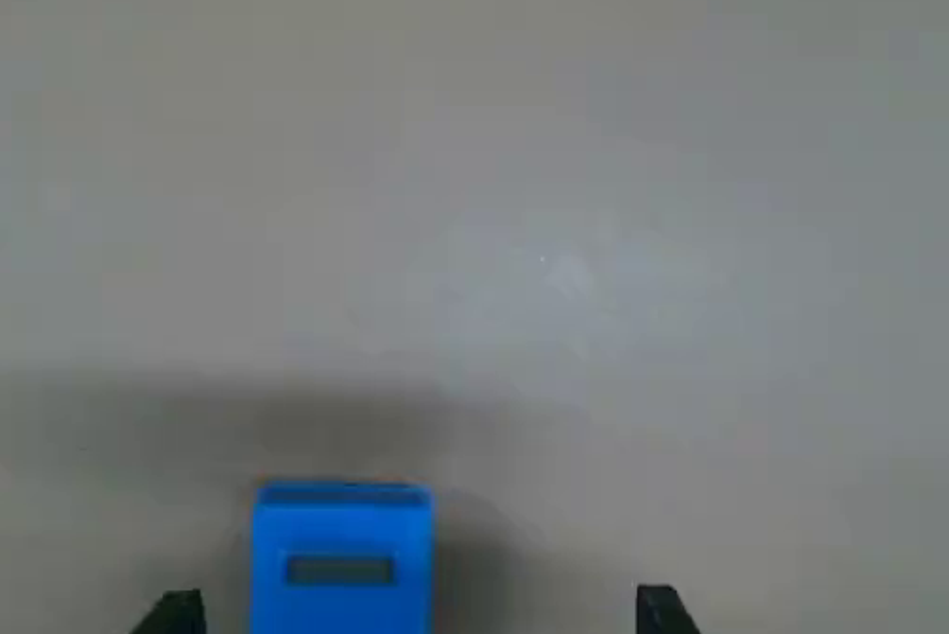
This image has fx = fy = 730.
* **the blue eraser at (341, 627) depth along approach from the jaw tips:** 50 millimetres
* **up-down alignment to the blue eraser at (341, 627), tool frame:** down 35 millimetres
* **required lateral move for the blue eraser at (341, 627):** left
